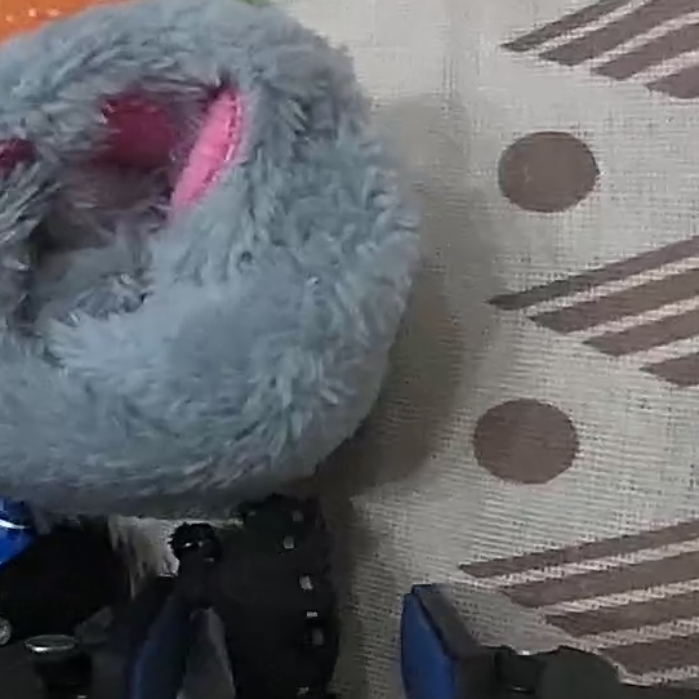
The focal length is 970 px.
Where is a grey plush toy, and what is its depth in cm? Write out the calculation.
Pixel: (127, 257)
Edge pixels: (116, 517), (127, 3)
Size in pixels = √((127 - 116)² + (517 - 3)²) = 514 px
Actual size ≈ 7.3 cm
Depth = focal length · actual size / size in pixels = 970 · 7.3 / 514 = 13.8 cm
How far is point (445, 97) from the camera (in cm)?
16.4
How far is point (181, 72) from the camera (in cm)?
12.7
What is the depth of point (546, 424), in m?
0.148
